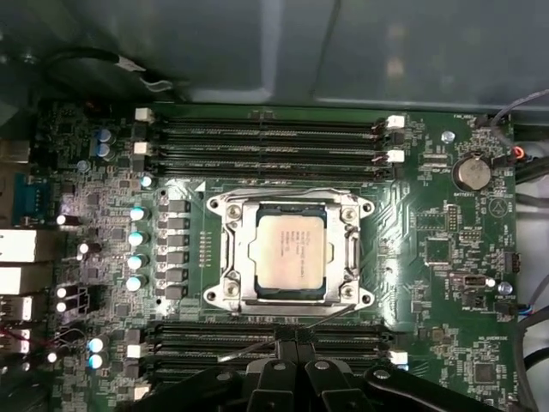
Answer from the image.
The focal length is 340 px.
**Can you tell how far point x=529, y=80 is from the camera? Report lengths in inches. A rough figure will do.**
Approx. 7 inches

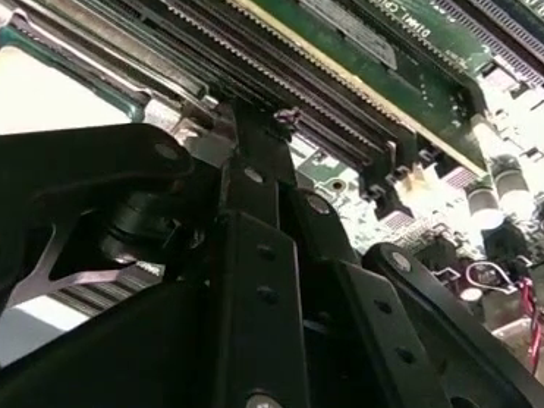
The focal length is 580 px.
**Can you tell how far point x=96, y=350 is from the camera? Report lengths in inches. A rough figure will do.**
Approx. 3 inches

